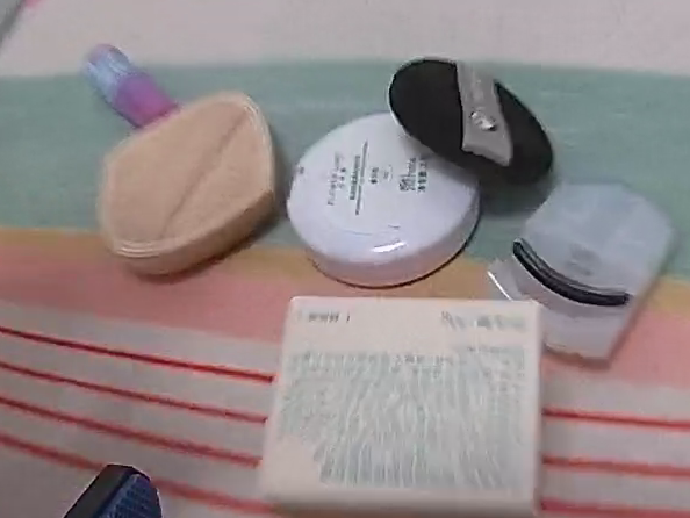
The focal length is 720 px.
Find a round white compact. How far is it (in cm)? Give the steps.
Location: (386, 215)
Edges: (326, 273), (425, 147)
Size in pixels = √((425 − 326)² + (273 − 147)²) = 160 px
Real size ≈ 4.7 cm
Distance from the camera = focal length × real size ÷ size in pixels = 720 × 4.7 ÷ 160 = 21.1 cm
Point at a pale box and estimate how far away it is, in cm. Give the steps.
Location: (409, 415)
Edges: (269, 409), (541, 417)
Size in pixels = √((541 − 269)² + (417 − 409)²) = 272 px
Real size ≈ 5.1 cm
Distance from the camera = focal length × real size ÷ size in pixels = 720 × 5.1 ÷ 272 = 13.5 cm
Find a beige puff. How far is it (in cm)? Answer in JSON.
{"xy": [188, 200], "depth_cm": 21.1}
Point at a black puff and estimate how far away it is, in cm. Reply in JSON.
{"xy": [469, 119], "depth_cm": 19.9}
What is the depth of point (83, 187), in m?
0.241
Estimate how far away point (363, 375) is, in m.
0.133
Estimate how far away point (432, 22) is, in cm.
26.5
